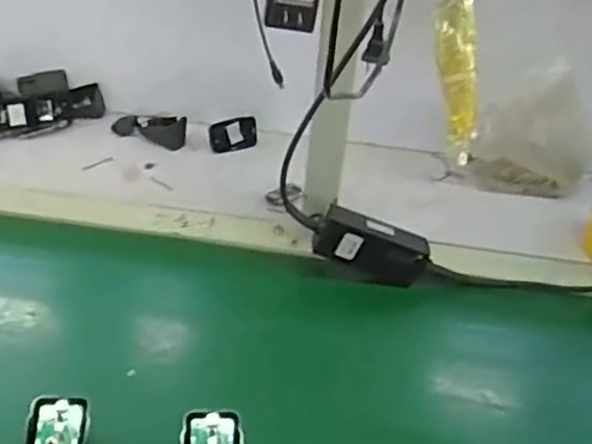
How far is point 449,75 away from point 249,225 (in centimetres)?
53.8

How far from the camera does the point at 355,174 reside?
3.330 ft

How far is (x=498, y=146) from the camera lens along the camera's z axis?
0.915 meters

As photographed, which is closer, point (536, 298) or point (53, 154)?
point (536, 298)

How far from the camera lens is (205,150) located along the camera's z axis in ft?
3.056

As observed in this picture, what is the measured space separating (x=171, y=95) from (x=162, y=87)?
0.062ft

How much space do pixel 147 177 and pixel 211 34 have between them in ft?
0.749

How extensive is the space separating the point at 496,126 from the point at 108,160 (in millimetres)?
509

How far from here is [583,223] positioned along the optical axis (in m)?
0.853

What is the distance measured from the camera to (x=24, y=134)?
933mm

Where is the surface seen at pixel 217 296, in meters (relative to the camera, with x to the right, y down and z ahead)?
(-0.089, 0.084, 0.778)

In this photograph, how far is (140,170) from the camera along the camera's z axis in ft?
2.912

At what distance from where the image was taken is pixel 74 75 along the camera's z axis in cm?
107.3

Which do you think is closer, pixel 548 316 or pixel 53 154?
pixel 548 316

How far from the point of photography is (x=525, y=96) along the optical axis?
85.3 cm

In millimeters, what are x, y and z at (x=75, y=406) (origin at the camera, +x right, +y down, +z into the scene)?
(-171, 143, 534)

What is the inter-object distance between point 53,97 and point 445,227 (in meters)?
0.588

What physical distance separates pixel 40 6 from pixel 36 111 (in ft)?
0.611

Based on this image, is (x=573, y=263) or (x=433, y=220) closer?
(x=573, y=263)

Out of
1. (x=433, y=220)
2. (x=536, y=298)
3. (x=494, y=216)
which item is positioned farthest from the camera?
(x=433, y=220)

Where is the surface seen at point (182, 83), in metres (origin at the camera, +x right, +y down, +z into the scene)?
(-0.169, -0.207, 1.013)

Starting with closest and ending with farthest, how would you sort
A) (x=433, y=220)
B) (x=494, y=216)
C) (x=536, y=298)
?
(x=536, y=298) → (x=494, y=216) → (x=433, y=220)

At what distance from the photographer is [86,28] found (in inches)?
40.49
